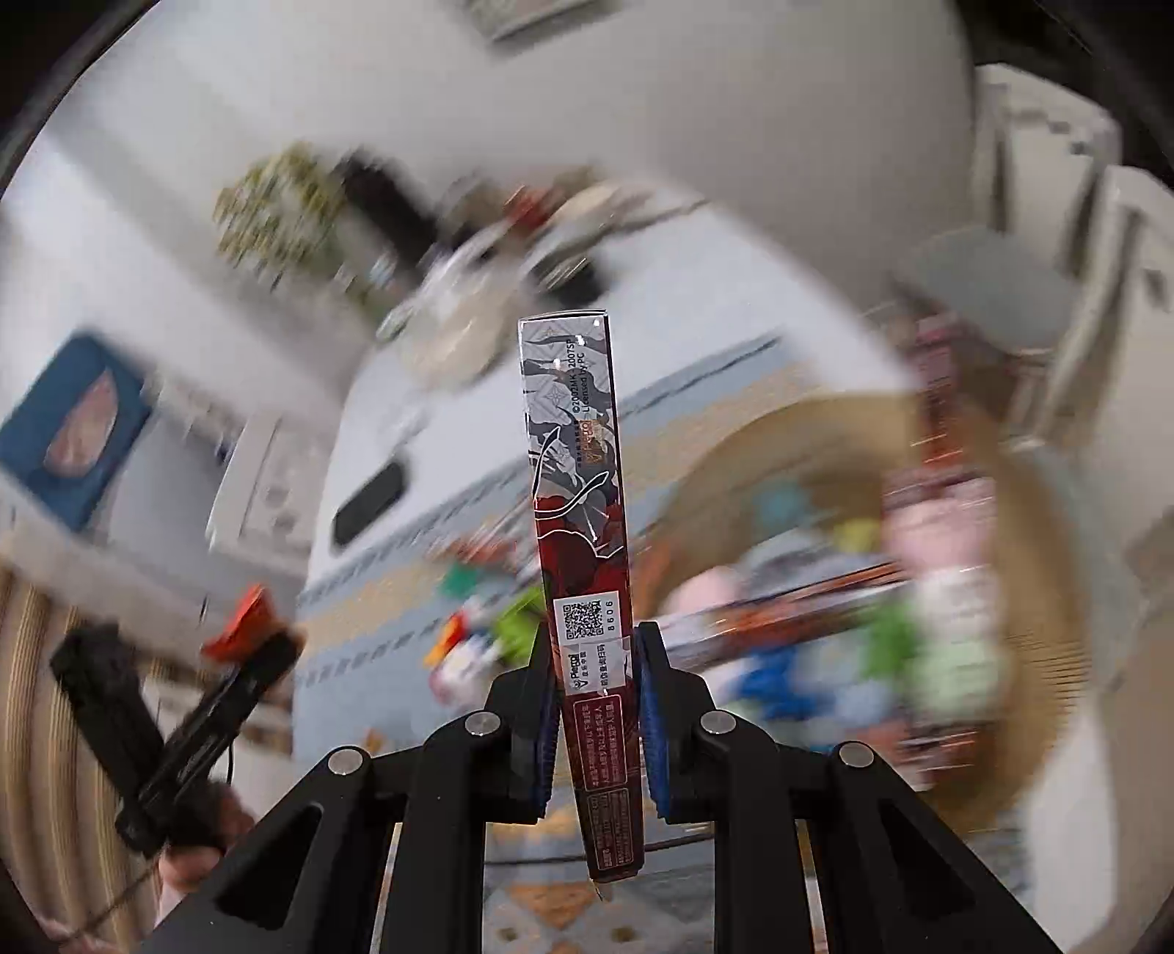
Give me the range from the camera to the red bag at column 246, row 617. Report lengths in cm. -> 17.7 centimeters
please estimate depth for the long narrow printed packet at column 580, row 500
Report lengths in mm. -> 92 millimeters
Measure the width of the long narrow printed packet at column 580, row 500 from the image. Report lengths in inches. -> 0.7 inches
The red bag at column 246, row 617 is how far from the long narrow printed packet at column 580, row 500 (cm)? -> 20.0 centimeters
